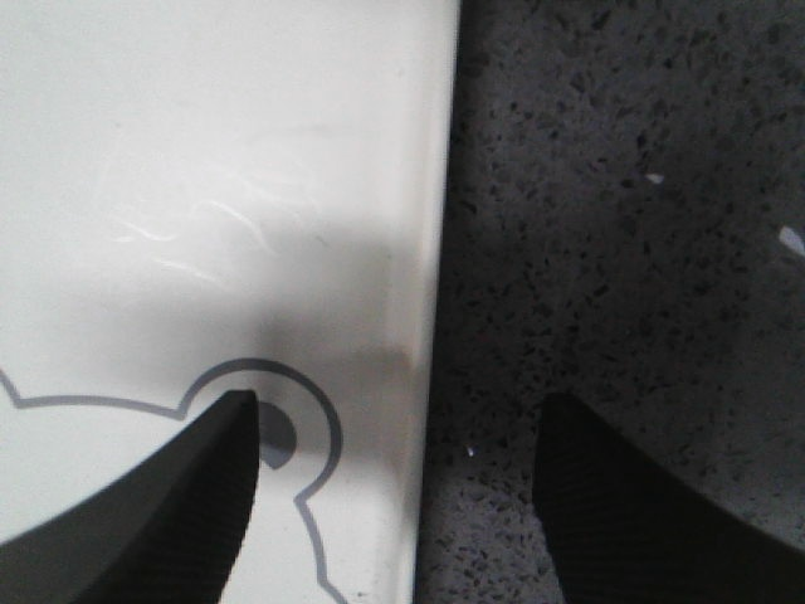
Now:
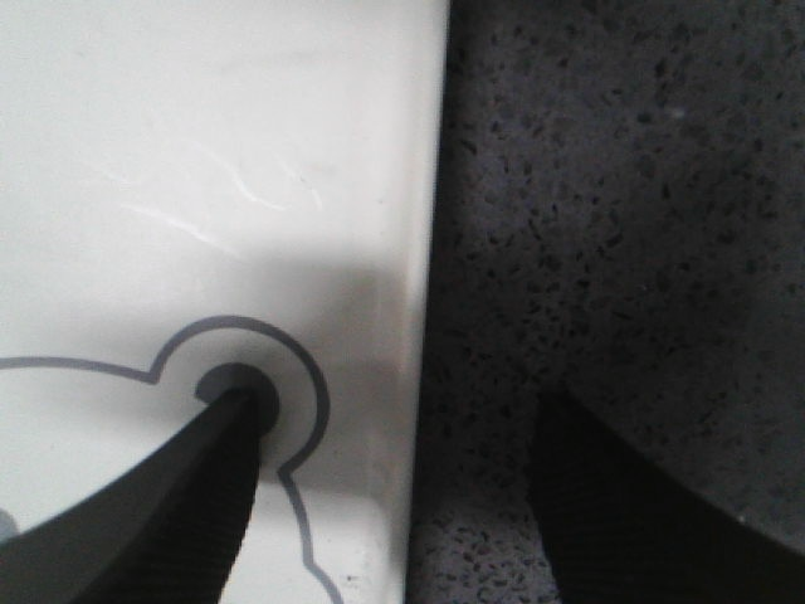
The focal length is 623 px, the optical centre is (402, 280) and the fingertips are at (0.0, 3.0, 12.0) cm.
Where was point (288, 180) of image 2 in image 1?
[307, 238]
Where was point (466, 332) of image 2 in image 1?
[466, 372]
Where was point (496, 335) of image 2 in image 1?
[494, 374]
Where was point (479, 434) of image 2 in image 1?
[479, 464]
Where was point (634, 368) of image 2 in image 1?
[619, 404]
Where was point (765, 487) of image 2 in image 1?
[738, 511]
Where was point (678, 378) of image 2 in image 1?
[659, 413]
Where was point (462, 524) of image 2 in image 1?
[463, 543]
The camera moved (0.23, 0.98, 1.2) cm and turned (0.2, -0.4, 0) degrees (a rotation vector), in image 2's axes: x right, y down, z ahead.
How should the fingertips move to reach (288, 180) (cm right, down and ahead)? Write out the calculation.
In image 1: (307, 238)
Lens distortion: small
Corrected for the turn = (307, 238) rotated by (-0.2, 0.4, 0) degrees = (311, 240)
Shift in y = 240 - 180 = 60 px
Pixels from centre = 240 - 280 = -40 px
Depth = (focal length * move down - pixels from centre * move ahead) / shift = (623 * 0.98 - (-40) * 1.2) / 60 = (610.54 - (-48)) / 60 = 658.54 / 60 = 11.0 cm
Right of the camera = (x - centre x) * depth / focal length = (288 - 402) * 11.0 / 623 = -2.0 cm
Down from the camera = (y - centre y) * depth / focal length = (180 - 280) * 11.0 / 623 = -1.8 cm
Offset = (right, down, depth) - fingertips = (-2.0, -1.8, 11.0) - (0.0, 3.0, 12.0) = (-2.0, -4.8, -1.0) cm
If I closed now, would that point be between the fingertips? no
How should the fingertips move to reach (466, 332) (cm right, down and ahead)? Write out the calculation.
In image 1: (466, 372)
Lens distortion: small
Corrected for the turn = (466, 372) rotated by (-0.2, 0.4, 0) degrees = (470, 374)
Shift in y = 374 - 332 = 42 px
Pixels from centre = 374 - 280 = 94 px
Depth = (focal length * move down - pixels from centre * move ahead) / shift = (623 * 0.98 - 94 * 1.2) / 42 = (610.54 - 112.8) / 42 = 497.74 / 42 = 11.9 cm
Right of the camera = (x - centre x) * depth / focal length = (466 - 402) * 11.9 / 623 = 1.2 cm
Down from the camera = (y - centre y) * depth / focal length = (332 - 280) * 11.9 / 623 = 1.0 cm
Offset = (right, down, depth) - fingertips = (1.2, 1.0, 11.9) - (0.0, 3.0, 12.0) = (1.2, -2.0, -0.1) cm
If I closed now, would that point be between the fingertips? no
